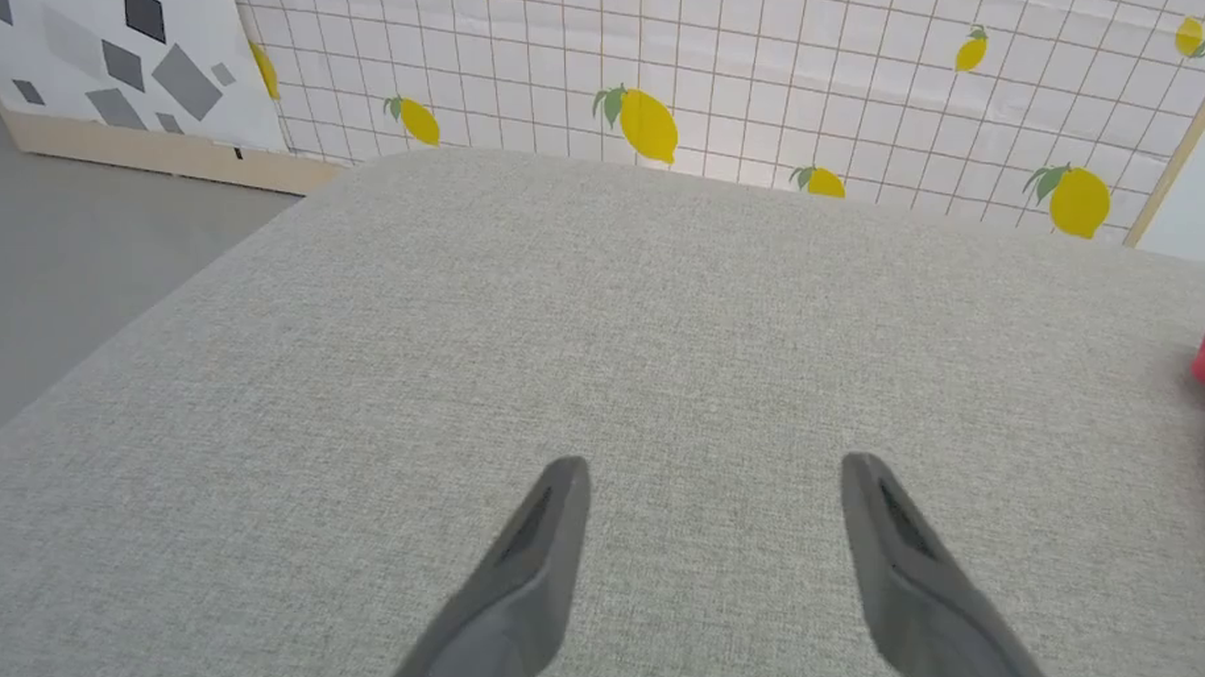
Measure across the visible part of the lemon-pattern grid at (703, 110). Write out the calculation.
Physical span ~ 122.8 cm
Endpoints: (280, 110), (1199, 110)
Span in the image = 1199 - 280 = 919 px
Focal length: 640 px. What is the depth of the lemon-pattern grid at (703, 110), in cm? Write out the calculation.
Distance = focal length * physical span / span in the image = 640 * 122.8 / 919 = 85.5 cm
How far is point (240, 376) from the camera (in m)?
0.244
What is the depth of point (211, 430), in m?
0.223
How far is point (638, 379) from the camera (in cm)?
24.8
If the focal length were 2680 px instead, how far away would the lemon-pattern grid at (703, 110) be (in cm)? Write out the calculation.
Distance = focal length * physical span / span in the image = 2680 * 122.8 / 919 = 358.1 cm
